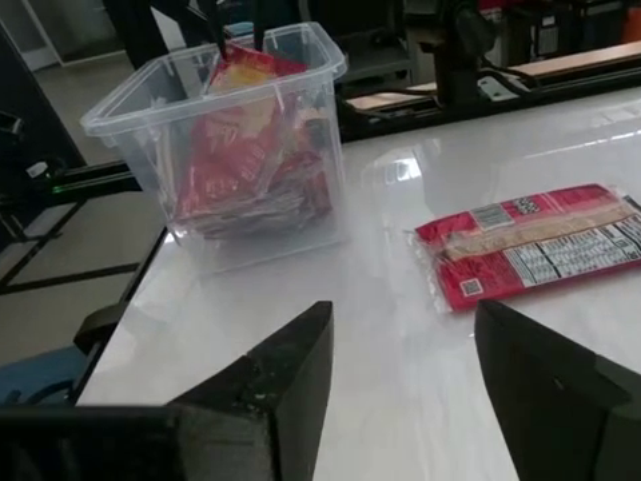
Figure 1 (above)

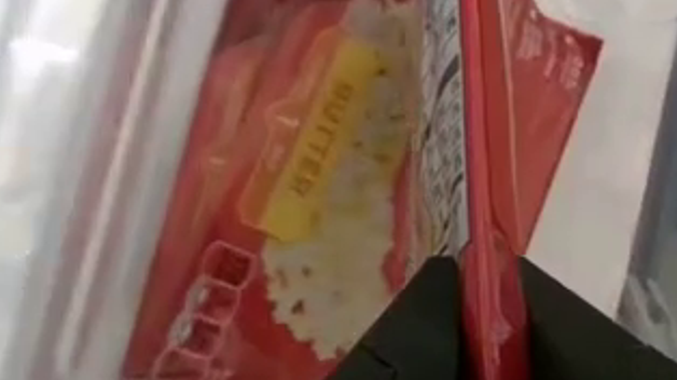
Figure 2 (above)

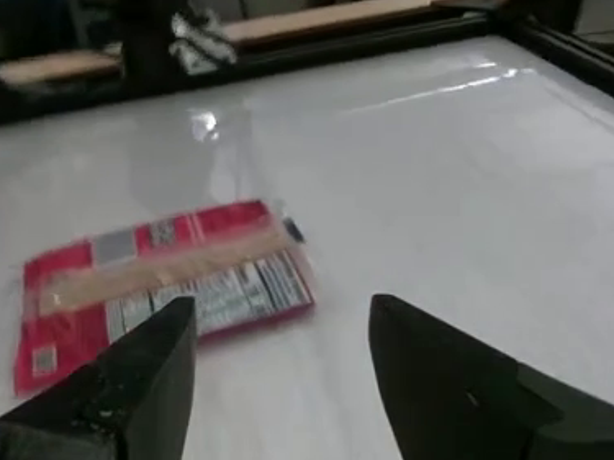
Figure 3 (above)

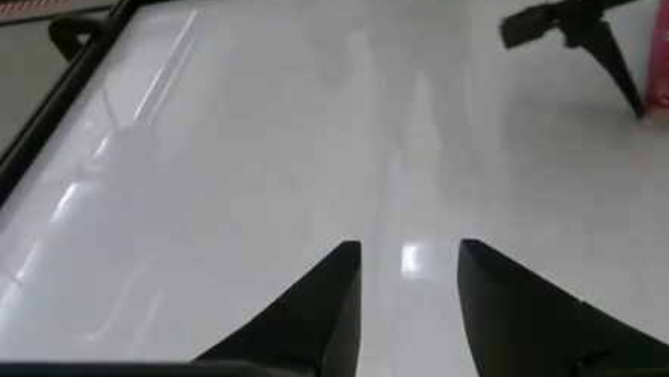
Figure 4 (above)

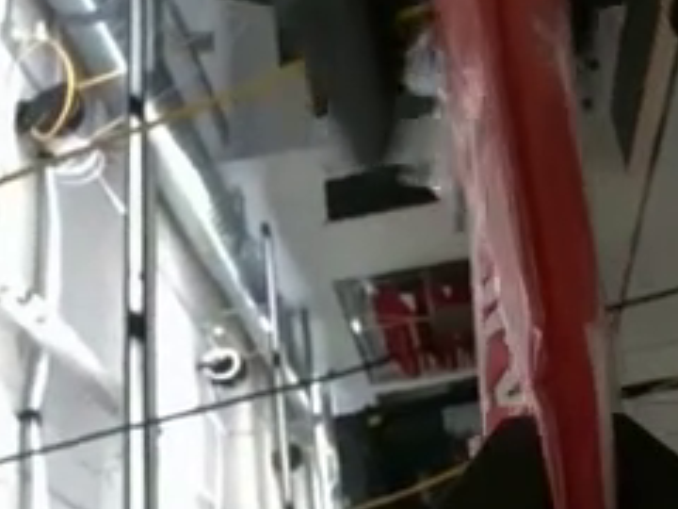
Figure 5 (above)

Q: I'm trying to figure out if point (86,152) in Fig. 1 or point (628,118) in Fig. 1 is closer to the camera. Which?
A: point (628,118) in Fig. 1
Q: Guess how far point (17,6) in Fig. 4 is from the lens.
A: 304.2 cm
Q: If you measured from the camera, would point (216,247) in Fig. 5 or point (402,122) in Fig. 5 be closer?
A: point (402,122) in Fig. 5
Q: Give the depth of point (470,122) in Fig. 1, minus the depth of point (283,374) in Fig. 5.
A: -429.4 cm
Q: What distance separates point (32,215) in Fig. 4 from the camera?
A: 43.3 cm
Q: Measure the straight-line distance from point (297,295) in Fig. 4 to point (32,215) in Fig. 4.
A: 43.5 cm
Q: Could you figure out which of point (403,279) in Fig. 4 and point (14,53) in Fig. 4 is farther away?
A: point (14,53) in Fig. 4
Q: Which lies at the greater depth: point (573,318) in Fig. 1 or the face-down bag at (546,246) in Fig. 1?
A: the face-down bag at (546,246) in Fig. 1
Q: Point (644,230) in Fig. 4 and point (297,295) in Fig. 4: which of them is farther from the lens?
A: point (644,230) in Fig. 4
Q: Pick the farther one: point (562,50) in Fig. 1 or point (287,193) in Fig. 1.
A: point (562,50) in Fig. 1
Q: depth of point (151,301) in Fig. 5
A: 441.7 cm
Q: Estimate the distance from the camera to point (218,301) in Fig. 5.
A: 483.5 cm
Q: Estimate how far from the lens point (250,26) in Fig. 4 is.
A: 54.6 cm
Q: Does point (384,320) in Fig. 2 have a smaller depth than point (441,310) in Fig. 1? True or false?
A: true
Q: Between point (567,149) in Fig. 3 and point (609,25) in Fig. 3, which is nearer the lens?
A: point (567,149) in Fig. 3
